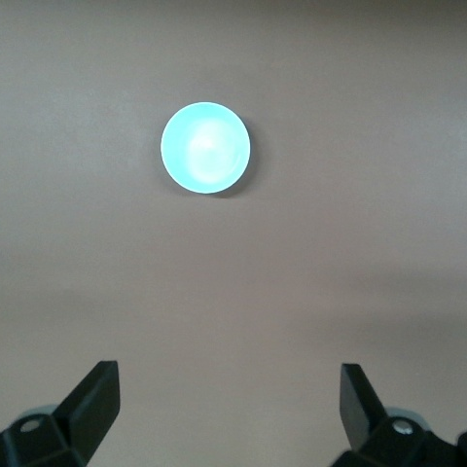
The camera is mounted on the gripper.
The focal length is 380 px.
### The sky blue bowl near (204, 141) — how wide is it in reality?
122 mm

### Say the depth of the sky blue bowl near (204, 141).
538 mm

